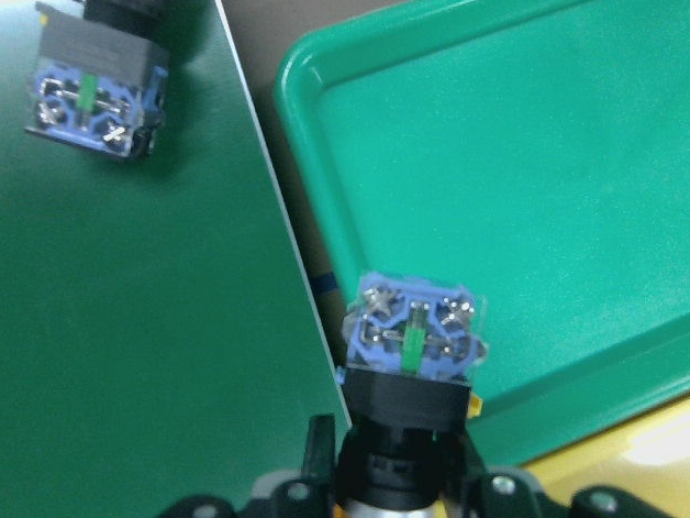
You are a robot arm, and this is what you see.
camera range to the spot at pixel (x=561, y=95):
282 millimetres
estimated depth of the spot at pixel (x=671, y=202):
301 millimetres
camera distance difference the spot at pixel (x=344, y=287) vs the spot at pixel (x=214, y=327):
54 millimetres
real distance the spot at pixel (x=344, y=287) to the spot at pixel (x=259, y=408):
74 millimetres
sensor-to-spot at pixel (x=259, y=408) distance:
207 millimetres
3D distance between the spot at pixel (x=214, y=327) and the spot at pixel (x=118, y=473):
70 millimetres
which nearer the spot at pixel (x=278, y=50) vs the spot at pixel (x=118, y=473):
the spot at pixel (x=118, y=473)
